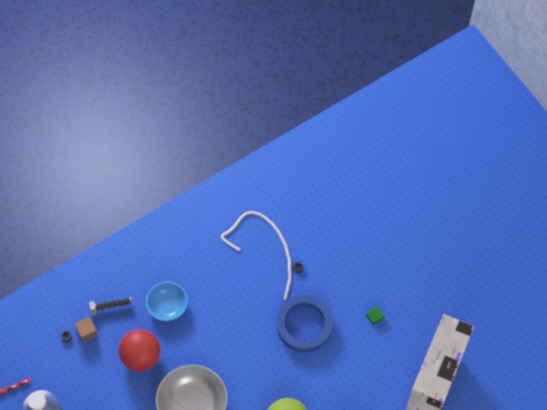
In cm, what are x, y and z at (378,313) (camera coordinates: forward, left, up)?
(254.9, -19.7, -20.5)

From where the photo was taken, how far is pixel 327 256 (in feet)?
8.571

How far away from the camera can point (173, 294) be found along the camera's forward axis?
8.452 ft

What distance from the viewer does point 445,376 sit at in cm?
231.8

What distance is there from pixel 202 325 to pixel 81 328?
227mm

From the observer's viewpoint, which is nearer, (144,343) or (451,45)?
(144,343)

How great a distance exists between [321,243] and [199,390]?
14.75 inches

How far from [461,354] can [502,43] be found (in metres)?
0.737

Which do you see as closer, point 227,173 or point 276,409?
point 276,409

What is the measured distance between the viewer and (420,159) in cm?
269.8

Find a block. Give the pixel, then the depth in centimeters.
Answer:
(374, 315), 254.8 centimeters

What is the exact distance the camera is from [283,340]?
2526 millimetres

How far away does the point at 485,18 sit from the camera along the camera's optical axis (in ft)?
9.078

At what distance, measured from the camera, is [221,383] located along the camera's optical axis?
8.120 ft

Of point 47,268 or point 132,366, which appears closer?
point 132,366

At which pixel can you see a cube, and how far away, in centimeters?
[85, 329], 252.1 centimeters

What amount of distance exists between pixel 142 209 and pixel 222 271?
78.1 centimetres

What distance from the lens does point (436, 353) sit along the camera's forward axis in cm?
233.5

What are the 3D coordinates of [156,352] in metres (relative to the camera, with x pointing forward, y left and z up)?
(2.480, 0.214, -0.270)
